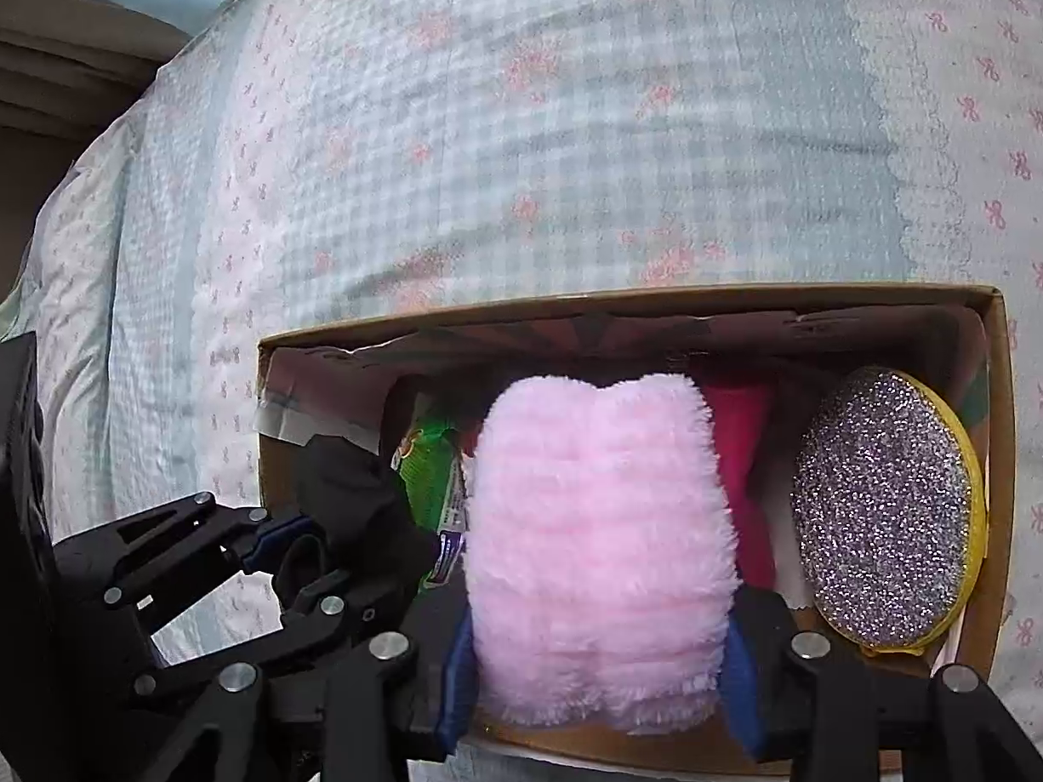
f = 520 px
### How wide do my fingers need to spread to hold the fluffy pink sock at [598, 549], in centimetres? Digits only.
5.3

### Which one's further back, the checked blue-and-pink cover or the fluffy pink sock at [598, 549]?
checked blue-and-pink cover

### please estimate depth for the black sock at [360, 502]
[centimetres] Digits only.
14.3

